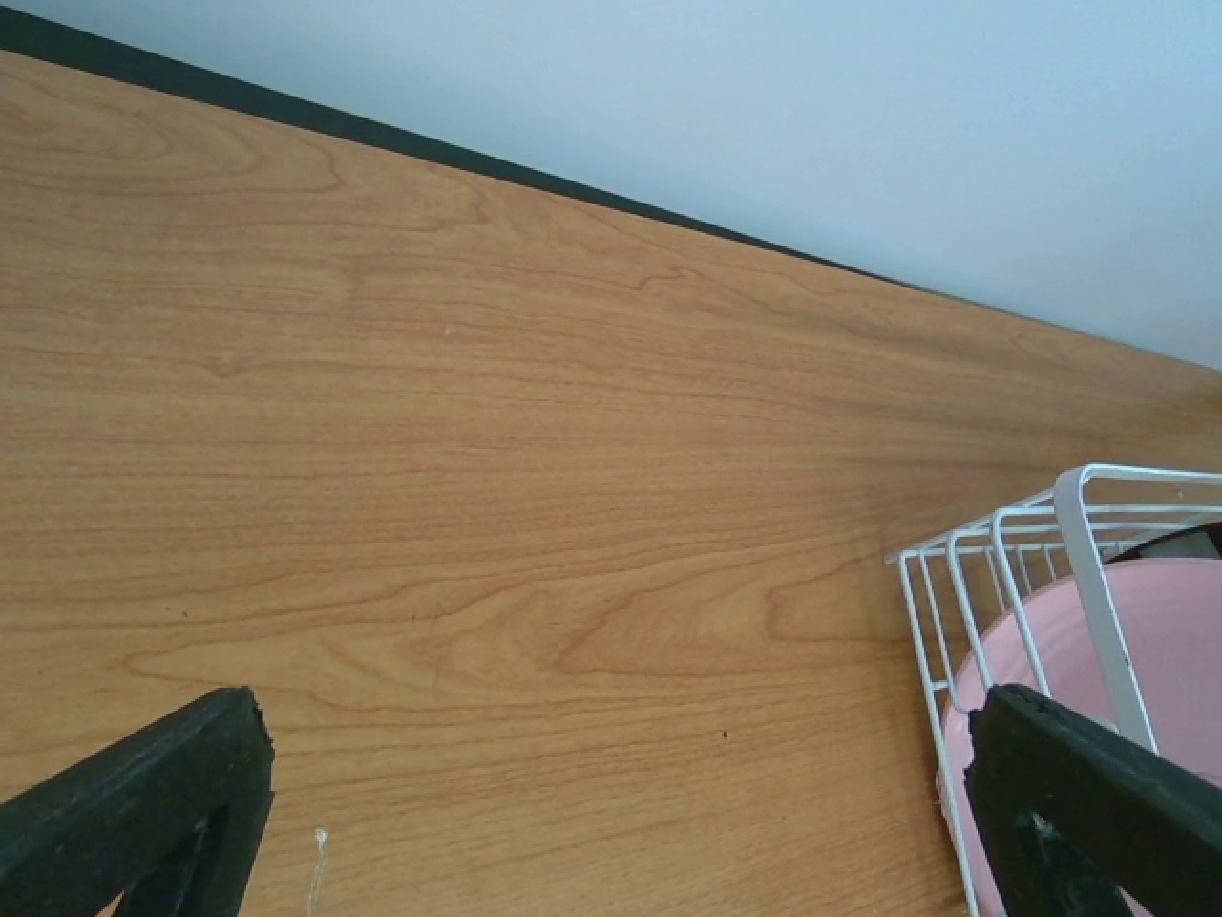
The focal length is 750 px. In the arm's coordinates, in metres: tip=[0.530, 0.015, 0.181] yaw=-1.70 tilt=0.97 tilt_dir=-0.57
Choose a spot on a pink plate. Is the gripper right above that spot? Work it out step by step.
Pink plate: pixel (1169, 600)
Going straight down, the gripper lands at: (327, 763)
Gap right in the picture ≈ 0.285 m
Gap up in the picture ≈ 0.059 m
Picture right, in the arm's axes = (cos(yaw), sin(yaw)) = (cos(-1.70), sin(-1.70)) = (-0.129, -0.992)
Picture up, in the arm's axes = (-sin(yaw), cos(yaw)) = (0.992, -0.129)
Move = gap right × picture right + gap up × picture up = 0.285 × (-0.129, -0.992) + 0.059 × (0.992, -0.129) = (0.022, -0.290) m
New position = tip + move = (0.530, 0.015) + (0.022, -0.290) = (0.552, -0.275) m
Distance to move = √(0.022² + (-0.290)²) = 0.291 m
Lined up (within 0.02 m)? 0.291 ≥ 0.02, so no
